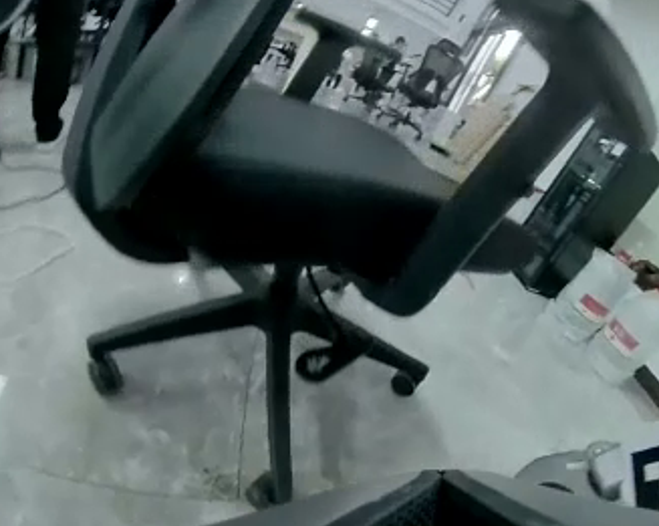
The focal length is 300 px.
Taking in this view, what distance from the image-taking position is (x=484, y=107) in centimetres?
313.5

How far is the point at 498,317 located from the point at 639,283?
3.889ft

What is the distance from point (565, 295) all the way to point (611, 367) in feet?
1.47

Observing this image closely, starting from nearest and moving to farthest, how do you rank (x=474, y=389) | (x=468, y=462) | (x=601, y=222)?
1. (x=468, y=462)
2. (x=474, y=389)
3. (x=601, y=222)

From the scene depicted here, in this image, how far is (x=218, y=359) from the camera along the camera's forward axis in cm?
61.9

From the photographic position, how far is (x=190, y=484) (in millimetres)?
408

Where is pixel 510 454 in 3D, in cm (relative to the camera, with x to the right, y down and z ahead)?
(41.7, 46.6, 55.0)

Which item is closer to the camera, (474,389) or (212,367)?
(212,367)

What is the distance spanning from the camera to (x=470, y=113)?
330.0cm

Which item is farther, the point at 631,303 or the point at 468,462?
the point at 631,303

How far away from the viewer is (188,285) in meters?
0.77

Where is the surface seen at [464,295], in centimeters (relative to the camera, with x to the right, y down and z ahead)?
(55.7, 12.4, 118.6)

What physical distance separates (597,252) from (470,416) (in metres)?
1.14

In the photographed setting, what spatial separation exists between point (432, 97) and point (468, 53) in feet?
8.82

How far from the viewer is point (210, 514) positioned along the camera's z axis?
37.5 centimetres

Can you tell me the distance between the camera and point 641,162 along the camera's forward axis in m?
1.04

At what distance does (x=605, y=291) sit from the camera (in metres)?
1.04
